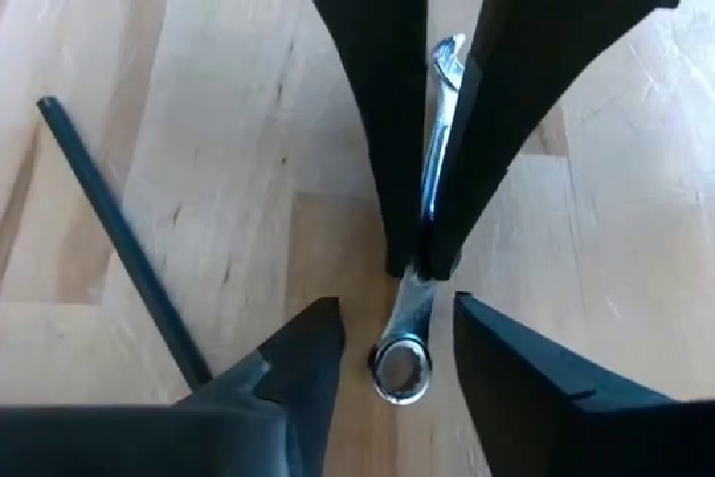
Is 3 cm more than the distance from the fingertips to the silver wrench?
a. No
b. Yes
b.
